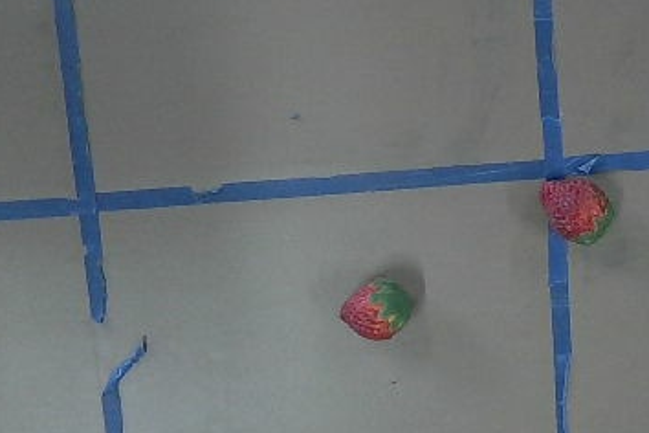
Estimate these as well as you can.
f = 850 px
viewer distance to the strawberry at pixel <580, 211> = 16 inches
